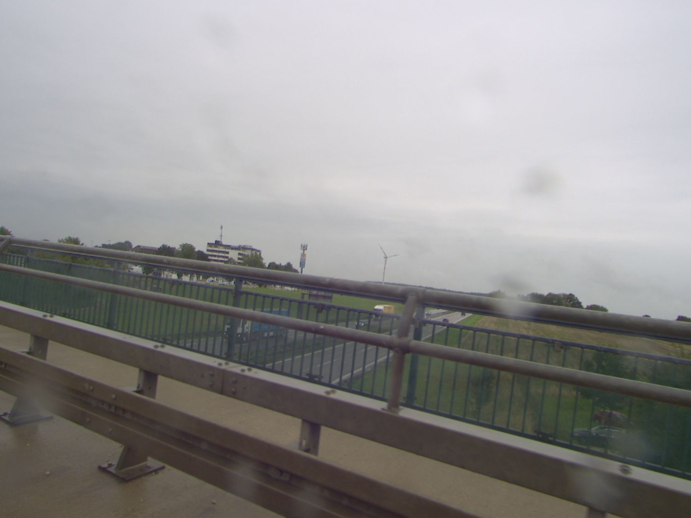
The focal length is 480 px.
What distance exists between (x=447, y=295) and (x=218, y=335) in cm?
450

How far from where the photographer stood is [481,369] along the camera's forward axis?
15.0 feet

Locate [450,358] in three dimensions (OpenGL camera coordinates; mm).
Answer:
(1027, -939, -4716)

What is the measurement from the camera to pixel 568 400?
422 centimetres

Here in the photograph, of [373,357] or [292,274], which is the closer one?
[292,274]

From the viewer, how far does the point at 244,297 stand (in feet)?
19.8

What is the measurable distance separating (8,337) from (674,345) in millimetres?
15198

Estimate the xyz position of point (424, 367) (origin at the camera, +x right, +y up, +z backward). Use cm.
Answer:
(80, -106, -488)

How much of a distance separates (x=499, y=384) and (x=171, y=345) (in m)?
4.39

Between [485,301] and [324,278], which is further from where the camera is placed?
[324,278]

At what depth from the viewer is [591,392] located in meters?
4.13

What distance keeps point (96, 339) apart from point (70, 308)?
1077 mm

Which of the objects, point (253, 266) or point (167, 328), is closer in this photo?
point (253, 266)

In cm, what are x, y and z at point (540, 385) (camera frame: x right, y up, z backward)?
(176, -110, -434)

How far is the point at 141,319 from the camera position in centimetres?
697

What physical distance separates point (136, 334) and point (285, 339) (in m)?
2.65

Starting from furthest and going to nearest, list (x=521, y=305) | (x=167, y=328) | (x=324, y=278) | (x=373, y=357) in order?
(x=167, y=328) → (x=373, y=357) → (x=324, y=278) → (x=521, y=305)

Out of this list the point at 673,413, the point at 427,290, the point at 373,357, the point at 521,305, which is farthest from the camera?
the point at 373,357

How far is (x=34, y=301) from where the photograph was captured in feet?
27.3

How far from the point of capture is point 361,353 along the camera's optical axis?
5189 millimetres

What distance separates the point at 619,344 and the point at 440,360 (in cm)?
4384

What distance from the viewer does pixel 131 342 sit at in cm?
721

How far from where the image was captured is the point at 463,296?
2330mm
